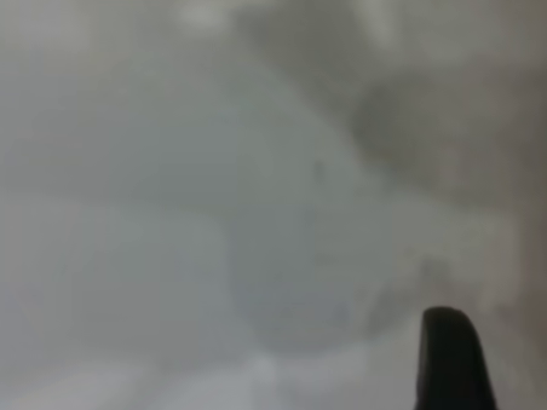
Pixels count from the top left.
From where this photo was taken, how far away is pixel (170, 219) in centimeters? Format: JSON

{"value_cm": 15.2}

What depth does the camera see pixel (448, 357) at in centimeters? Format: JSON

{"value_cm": 10.7}

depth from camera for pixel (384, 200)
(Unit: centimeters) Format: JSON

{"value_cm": 16.1}

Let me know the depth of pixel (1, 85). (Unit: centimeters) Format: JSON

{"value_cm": 13.7}

